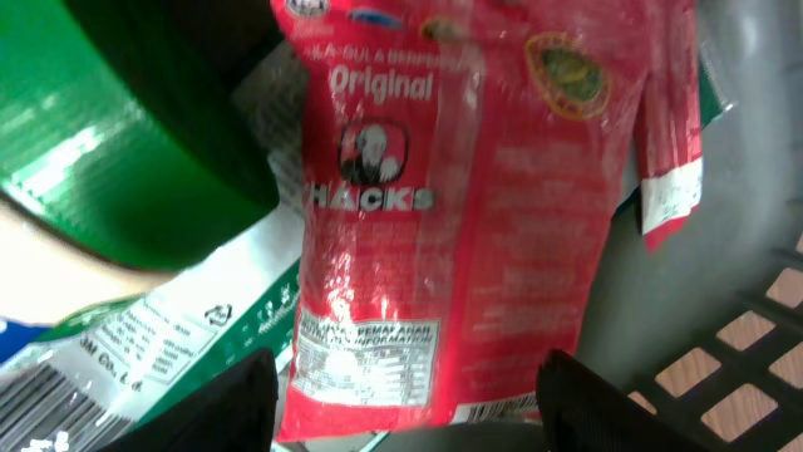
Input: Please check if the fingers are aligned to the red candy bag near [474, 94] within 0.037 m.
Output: No.
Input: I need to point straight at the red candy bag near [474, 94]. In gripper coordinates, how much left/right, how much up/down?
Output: Right 0.018 m / up 0.057 m.
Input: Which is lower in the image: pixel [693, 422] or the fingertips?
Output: Pixel [693, 422].
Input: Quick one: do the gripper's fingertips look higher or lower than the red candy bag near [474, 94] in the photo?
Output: Lower.
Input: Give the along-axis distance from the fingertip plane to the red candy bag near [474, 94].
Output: 0.034 m.
